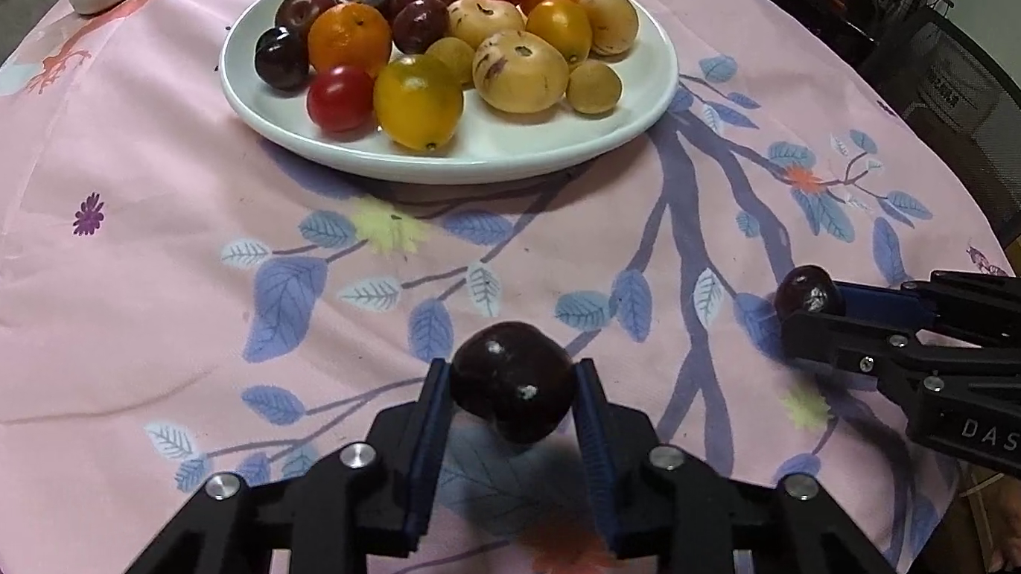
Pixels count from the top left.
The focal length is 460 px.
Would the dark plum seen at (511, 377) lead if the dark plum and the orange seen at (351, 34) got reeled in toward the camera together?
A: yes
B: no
A
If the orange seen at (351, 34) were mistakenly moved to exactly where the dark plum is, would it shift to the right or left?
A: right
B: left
A
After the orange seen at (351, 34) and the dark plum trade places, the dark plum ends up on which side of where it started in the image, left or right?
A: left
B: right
A
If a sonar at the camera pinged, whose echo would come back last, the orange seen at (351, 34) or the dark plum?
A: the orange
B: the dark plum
A
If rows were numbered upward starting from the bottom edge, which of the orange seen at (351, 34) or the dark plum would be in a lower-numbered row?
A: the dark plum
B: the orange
A
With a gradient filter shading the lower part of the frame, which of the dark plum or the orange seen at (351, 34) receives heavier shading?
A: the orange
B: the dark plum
B
